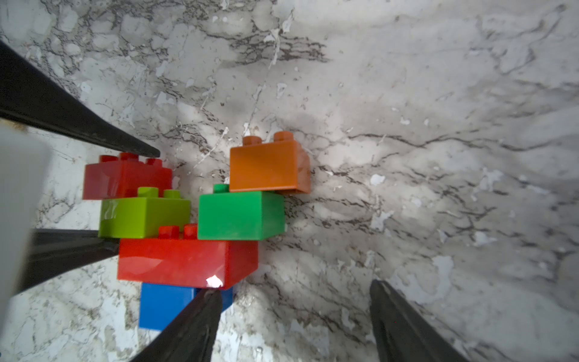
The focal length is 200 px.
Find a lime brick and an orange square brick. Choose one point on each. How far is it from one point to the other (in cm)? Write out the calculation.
Lime brick: at (133, 217), depth ≈ 10.0 cm
Orange square brick: at (270, 166), depth ≈ 8.8 cm
Gap in the image plane ≈ 7.3 cm
Depth gap = 10.0 − 8.8 = 1.2 cm
Distance = √(gap in the image plane² + depth gap²) = √(7.3² + 1.2²) = 7.4 cm
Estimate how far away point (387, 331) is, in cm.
8.3
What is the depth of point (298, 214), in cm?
11.3
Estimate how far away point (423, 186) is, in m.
0.099
